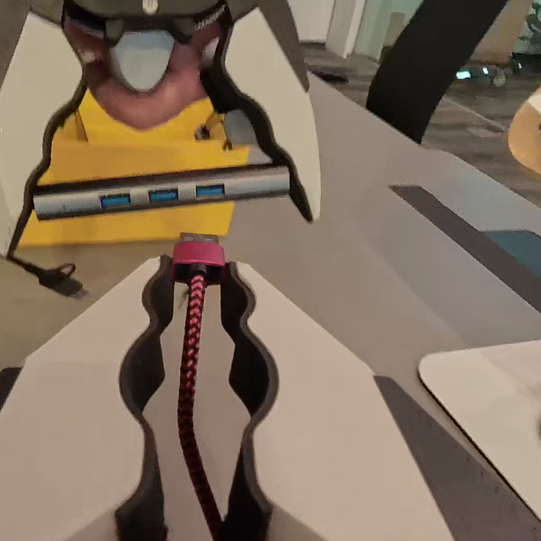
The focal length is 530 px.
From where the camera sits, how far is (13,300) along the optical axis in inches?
15.83

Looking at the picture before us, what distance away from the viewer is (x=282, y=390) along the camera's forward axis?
9.0cm

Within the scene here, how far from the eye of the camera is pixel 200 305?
0.134 metres

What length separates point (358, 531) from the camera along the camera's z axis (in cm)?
6.7

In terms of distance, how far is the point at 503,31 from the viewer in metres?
4.787

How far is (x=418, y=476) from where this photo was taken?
77 millimetres

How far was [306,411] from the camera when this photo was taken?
0.281 ft

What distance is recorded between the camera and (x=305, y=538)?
65 mm

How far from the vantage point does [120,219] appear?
494 mm
